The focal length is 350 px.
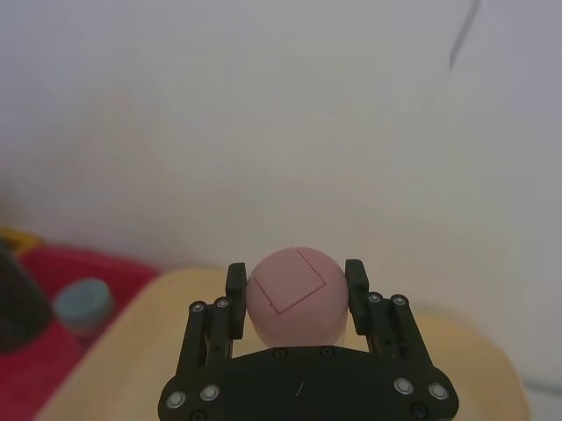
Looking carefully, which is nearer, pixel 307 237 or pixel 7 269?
pixel 7 269

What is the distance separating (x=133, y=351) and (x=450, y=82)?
1.187ft

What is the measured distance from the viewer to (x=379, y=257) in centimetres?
32.6

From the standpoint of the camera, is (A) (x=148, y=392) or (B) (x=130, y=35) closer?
(B) (x=130, y=35)

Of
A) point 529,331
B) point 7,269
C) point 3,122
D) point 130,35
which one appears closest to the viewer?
point 7,269

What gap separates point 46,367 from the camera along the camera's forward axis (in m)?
0.362

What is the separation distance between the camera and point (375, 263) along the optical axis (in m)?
0.332

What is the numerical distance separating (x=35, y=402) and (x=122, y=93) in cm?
30.9

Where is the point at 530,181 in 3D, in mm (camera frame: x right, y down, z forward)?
(176, -20, 242)

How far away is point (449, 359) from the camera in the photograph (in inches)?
13.35

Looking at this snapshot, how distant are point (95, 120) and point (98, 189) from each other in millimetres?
83

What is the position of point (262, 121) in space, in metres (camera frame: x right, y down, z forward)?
(-0.016, -0.073, 0.281)

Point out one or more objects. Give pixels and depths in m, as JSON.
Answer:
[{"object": "wall", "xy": [264, 105], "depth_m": 0.273}, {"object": "jar", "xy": [293, 298], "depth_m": 0.150}]

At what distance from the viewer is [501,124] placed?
0.227 metres

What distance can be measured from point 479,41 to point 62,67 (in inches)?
13.14

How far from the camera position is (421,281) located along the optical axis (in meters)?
0.326

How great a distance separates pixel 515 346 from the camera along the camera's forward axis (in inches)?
13.10

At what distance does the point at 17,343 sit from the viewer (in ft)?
0.660
